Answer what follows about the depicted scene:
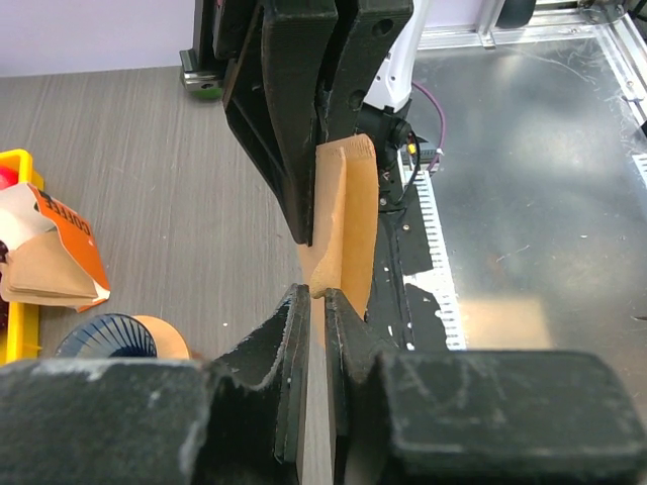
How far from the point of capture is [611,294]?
1.800ft

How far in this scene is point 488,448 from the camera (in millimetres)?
30

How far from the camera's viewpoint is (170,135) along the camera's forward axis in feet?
2.270

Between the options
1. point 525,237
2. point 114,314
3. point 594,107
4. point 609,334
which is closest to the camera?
point 114,314

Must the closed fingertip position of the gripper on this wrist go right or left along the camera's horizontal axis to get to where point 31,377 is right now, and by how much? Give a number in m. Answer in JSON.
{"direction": "left", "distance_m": 0.021}

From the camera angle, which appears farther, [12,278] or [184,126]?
[184,126]

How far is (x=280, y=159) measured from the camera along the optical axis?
188mm

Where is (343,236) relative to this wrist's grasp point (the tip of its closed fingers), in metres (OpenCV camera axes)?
(0.010, -0.021, 0.001)

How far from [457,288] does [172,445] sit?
0.567 meters

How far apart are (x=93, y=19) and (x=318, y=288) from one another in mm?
811

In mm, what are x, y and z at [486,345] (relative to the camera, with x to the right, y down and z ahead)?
(215, 133, 524)

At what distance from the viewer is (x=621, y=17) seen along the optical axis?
785 mm

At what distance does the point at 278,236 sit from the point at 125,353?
0.891 ft

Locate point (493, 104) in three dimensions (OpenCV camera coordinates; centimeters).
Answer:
(30.1, -24.9, 70.0)

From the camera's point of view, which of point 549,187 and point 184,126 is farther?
point 184,126

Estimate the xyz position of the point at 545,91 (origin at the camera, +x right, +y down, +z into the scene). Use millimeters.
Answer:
(399, -277, 710)

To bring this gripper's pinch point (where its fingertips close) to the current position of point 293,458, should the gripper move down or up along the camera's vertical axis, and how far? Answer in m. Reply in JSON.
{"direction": "down", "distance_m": 0.021}

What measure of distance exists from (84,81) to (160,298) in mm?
491

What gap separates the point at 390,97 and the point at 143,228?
1.365 feet

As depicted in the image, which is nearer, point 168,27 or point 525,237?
point 525,237

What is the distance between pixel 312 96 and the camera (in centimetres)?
15.1

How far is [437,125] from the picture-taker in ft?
2.240

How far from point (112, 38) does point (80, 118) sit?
0.168 metres

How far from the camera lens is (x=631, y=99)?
69.7 cm

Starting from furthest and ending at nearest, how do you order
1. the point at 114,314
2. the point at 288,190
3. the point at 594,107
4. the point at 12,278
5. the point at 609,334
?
the point at 594,107 → the point at 609,334 → the point at 12,278 → the point at 114,314 → the point at 288,190

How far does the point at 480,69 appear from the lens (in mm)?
738

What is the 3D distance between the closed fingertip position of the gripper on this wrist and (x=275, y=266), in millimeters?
439
